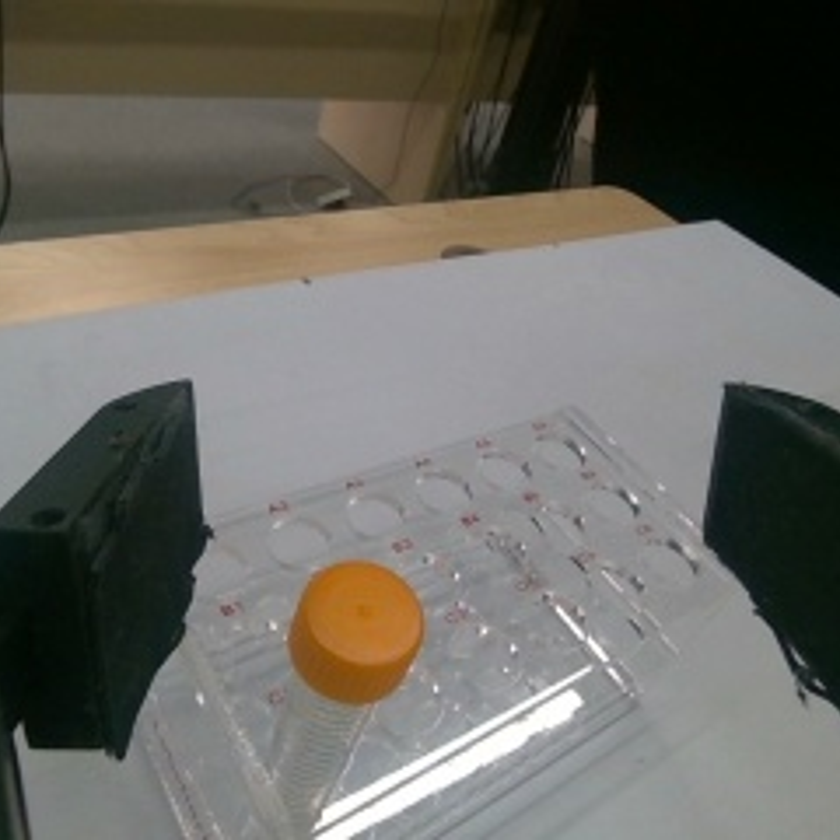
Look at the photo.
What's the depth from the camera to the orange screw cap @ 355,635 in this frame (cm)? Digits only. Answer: 11.8
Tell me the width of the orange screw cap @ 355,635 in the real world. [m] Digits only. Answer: 0.020
